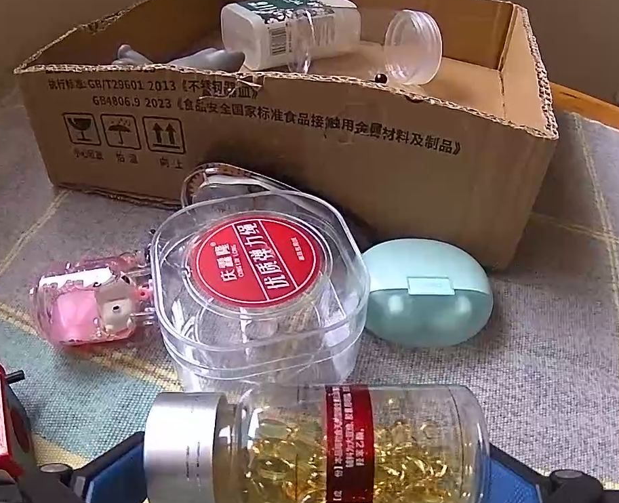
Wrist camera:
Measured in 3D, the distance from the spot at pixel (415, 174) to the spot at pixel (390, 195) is 1.6 cm.
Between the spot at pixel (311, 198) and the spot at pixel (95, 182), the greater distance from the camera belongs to the spot at pixel (95, 182).
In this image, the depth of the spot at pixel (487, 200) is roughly 19.6 cm.
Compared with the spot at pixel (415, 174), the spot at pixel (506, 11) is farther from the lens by 15.1 cm.
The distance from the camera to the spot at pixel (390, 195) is 21.1 cm.
